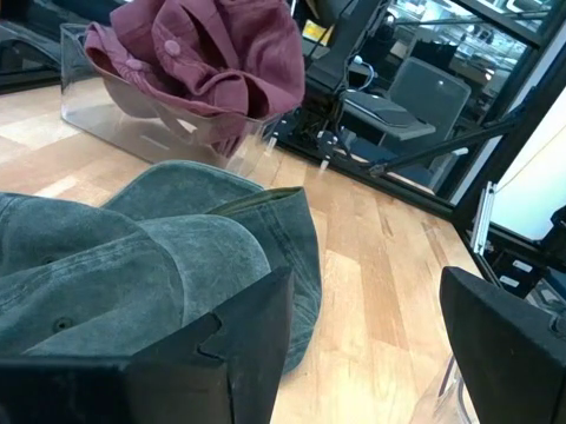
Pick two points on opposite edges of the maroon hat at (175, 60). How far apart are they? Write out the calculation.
Real span ≈ 24.1 cm
Edge pixels: (90, 60), (302, 60)
Span in the image = 302 - 90 = 212 px
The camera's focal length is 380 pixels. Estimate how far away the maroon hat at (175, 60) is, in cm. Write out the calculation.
Depth = focal length * real span / span in the image = 380 * 24.1 / 212 = 43.2 cm
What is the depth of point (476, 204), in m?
0.797
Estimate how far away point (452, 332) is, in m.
0.092
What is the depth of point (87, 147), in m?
0.456
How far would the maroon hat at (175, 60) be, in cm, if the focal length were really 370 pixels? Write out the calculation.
Depth = focal length * real span / span in the image = 370 * 24.1 / 212 = 42.1 cm
